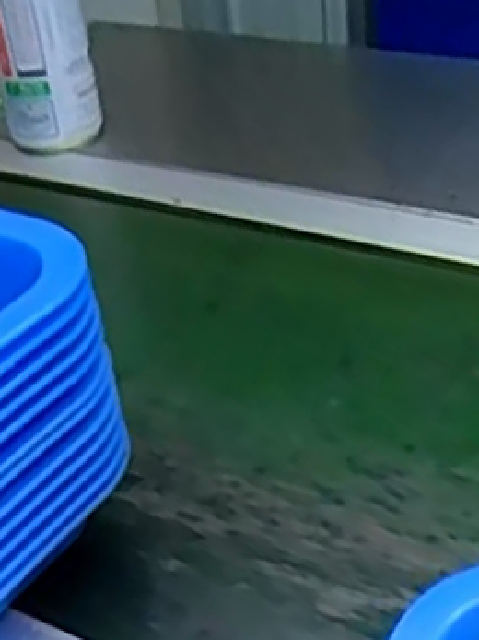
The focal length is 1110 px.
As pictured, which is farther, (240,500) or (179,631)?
(240,500)

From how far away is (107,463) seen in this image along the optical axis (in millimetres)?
395

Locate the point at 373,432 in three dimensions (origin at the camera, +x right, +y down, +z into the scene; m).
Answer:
(0.057, 0.048, 0.469)

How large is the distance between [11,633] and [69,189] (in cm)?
41.9

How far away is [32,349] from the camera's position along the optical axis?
349 millimetres

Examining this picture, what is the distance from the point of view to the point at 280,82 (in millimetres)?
2016

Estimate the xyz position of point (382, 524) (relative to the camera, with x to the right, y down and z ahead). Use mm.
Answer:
(55, 79, 421)

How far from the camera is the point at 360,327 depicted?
0.54 m

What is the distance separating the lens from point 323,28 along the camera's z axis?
199.1cm

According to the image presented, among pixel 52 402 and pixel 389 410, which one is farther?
pixel 389 410

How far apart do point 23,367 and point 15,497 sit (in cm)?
4.3

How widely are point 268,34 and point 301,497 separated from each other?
66.57 inches

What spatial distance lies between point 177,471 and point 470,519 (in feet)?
0.41

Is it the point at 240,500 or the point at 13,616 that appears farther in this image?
the point at 240,500

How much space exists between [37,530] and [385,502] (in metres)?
0.14

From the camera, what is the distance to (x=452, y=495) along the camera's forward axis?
1.409 feet

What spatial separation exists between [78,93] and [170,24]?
1201 mm

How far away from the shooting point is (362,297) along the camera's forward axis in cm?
56.3

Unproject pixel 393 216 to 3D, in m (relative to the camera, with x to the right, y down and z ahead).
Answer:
(0.085, -0.056, 0.621)

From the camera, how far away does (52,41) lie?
717mm

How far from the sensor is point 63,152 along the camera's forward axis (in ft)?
2.47
